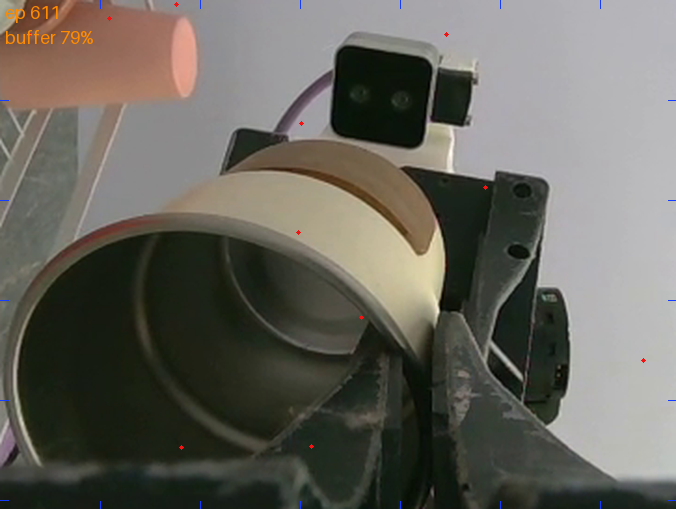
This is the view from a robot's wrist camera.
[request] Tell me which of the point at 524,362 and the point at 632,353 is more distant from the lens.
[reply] The farther one is the point at 632,353.
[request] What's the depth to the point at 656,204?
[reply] Roughly 800 mm.
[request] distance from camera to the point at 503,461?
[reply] I'd estimate 76 mm.
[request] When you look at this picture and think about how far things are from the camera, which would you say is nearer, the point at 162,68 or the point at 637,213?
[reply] Going with the point at 162,68.
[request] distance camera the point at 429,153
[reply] I'd estimate 308 mm.
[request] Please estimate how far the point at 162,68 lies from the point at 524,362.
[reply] Somewhere around 378 mm.
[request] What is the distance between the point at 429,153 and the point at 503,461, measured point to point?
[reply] Around 242 mm.
